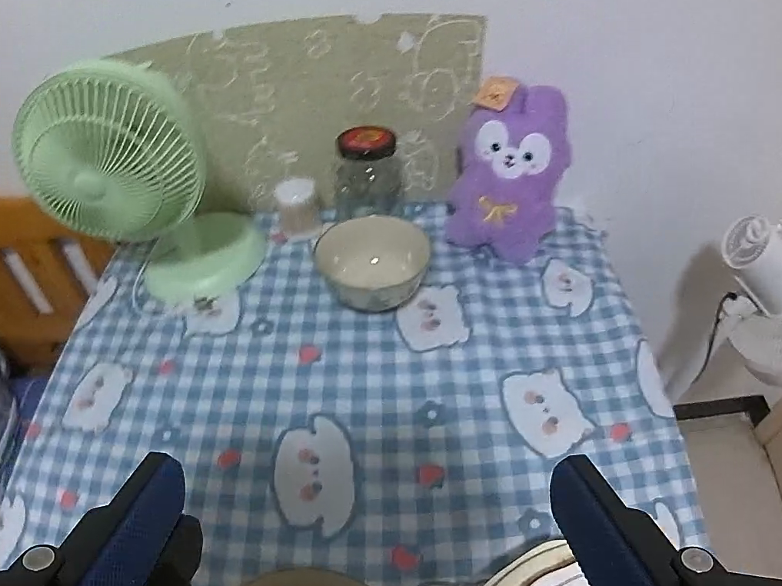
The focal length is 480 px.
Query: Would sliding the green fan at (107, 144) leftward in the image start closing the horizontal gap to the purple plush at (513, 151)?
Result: No.
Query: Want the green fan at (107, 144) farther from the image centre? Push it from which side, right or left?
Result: Right.
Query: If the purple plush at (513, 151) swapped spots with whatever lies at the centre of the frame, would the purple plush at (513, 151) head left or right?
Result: Left.
